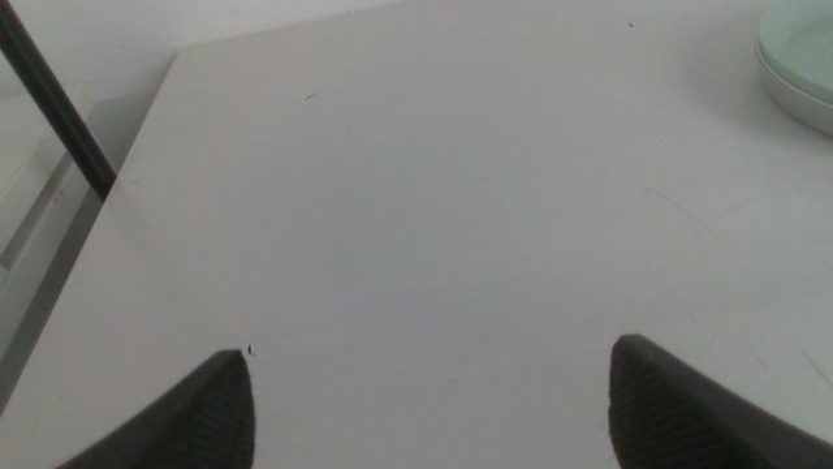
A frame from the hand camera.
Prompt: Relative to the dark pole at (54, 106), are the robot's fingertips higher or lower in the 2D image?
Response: In the 2D image, the robot's fingertips appear lower than the dark pole at (54, 106).

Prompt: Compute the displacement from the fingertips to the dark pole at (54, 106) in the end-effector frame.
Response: Roughly 0.235 metres left, 0.007 metres up and 0.286 metres forward.

